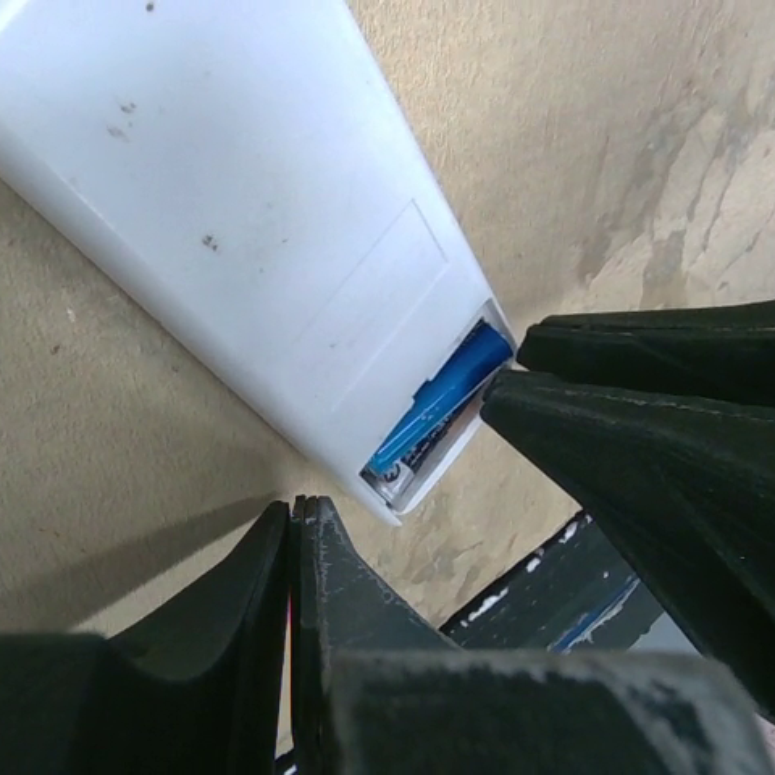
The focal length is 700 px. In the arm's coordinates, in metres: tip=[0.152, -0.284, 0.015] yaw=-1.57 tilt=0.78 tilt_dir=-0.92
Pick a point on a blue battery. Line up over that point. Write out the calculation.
Blue battery: pixel (481, 354)
Where the gripper would land: (277, 489)
Error right in the image: about 0.042 m
Error up in the image: about 0.028 m
Image right, in the arm's axes = (cos(yaw), sin(yaw)) = (cos(-1.57), sin(-1.57)) = (0.001, -1.000)
Image up, in the arm's axes = (-sin(yaw), cos(yaw)) = (1.000, 0.001)
Move = error right * image right + error up * image up = 0.042 * (0.001, -1.000) + 0.028 * (1.000, 0.001) = (0.028, -0.042) m
New position = tip + move = (0.152, -0.284) + (0.028, -0.042) = (0.180, -0.326) m
Length of the move = sqrt(0.028^2 + (-0.042)^2) = 0.050 m
Lined up already (within 0.02 m)? 0.050 >= 0.02, so no
